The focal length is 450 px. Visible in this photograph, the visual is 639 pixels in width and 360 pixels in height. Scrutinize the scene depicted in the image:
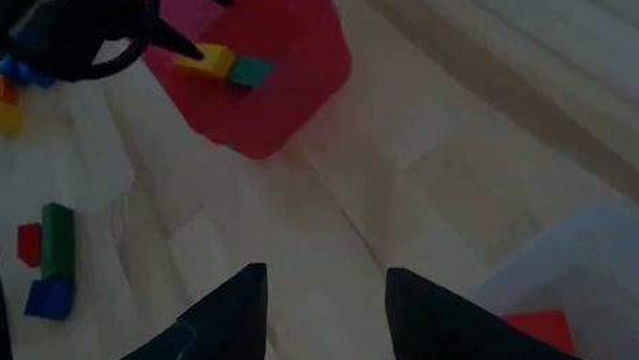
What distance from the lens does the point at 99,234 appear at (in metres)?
0.406

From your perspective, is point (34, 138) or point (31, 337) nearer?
point (31, 337)

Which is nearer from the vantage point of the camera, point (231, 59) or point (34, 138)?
point (231, 59)

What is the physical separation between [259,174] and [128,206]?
0.456 ft

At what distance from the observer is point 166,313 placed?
0.342 meters

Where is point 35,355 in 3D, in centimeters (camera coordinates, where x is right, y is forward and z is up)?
(-26.0, 38.5, -16.0)

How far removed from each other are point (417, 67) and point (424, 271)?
5.72 inches

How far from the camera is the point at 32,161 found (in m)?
0.495

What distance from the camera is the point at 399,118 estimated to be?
1.052 ft

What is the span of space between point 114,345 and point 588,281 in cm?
33.7

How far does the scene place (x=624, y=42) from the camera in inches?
10.95

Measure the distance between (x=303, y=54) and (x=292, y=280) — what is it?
15.1cm

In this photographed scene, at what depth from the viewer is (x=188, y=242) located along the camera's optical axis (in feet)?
1.175

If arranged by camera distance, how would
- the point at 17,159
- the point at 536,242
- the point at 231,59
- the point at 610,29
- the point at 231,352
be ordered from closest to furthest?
the point at 231,352, the point at 536,242, the point at 610,29, the point at 231,59, the point at 17,159

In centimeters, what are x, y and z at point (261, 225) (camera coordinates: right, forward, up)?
(-4.4, 33.5, -3.4)

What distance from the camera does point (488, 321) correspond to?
76 millimetres

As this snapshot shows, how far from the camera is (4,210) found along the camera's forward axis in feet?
1.588

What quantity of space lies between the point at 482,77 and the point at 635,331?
0.170 m

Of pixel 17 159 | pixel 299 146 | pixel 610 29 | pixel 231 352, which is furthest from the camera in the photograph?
pixel 17 159

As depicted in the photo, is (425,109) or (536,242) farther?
(425,109)

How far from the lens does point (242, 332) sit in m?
0.072

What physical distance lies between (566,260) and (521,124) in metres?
0.086

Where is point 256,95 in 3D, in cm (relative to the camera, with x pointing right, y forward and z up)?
(-4.2, 29.5, 5.5)
